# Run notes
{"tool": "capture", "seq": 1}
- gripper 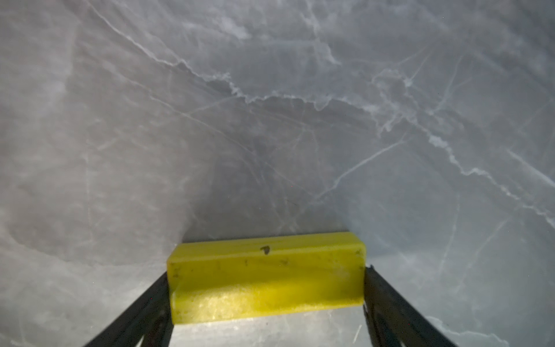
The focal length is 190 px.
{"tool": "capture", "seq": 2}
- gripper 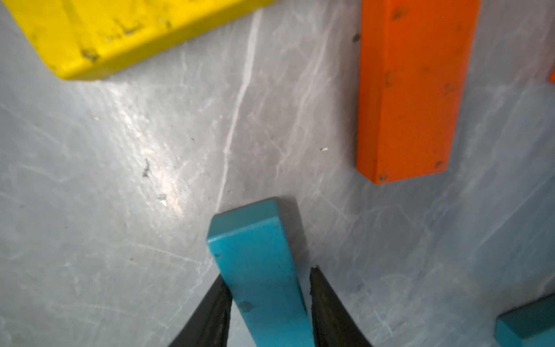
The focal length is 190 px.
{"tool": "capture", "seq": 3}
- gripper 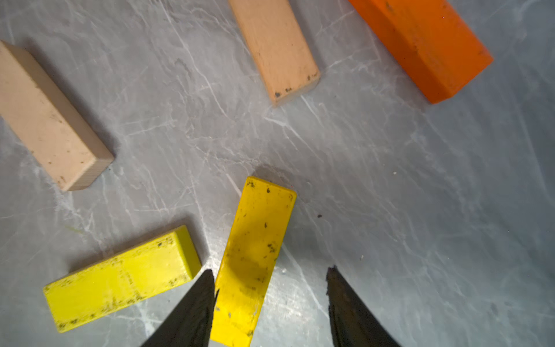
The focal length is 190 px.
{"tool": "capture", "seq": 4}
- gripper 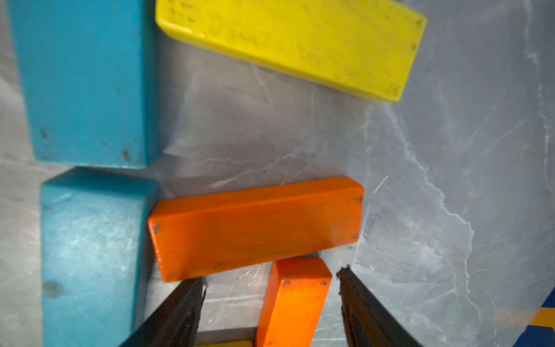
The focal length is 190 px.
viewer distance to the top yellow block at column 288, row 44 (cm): 6.4
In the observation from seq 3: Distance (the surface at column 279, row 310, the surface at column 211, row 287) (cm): 5.6
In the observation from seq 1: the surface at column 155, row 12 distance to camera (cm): 8.6
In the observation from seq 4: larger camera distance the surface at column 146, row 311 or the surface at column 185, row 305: surface at column 146, row 311
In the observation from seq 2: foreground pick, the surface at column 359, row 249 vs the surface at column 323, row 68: surface at column 323, row 68
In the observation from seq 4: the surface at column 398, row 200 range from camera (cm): 11.6
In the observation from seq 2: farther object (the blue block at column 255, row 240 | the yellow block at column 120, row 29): blue block
